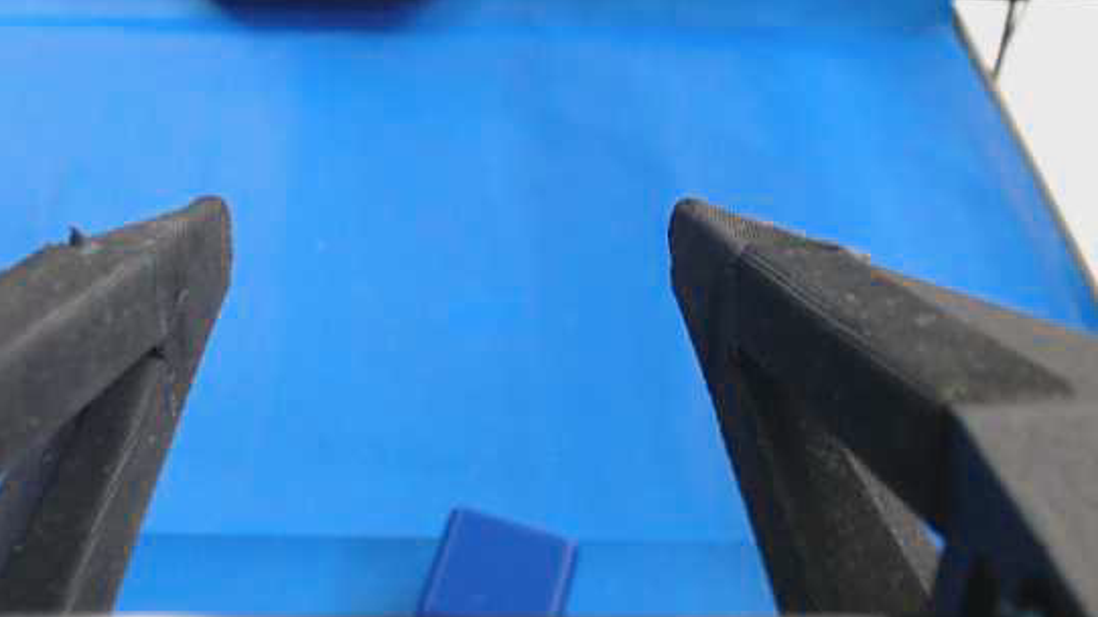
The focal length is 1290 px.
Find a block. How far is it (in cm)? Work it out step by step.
Position in the image: (500, 569)
Edges: (434, 560), (565, 597)
Size in the image = √((565 − 434)² + (597 − 560)²) = 136 px
Real size ≈ 4.0 cm
Distance = focal length × real size / size in the image = 1290 × 4.0 / 136 = 37.9 cm
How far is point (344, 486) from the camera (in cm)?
43.2
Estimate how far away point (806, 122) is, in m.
0.58
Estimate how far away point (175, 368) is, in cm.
14.7
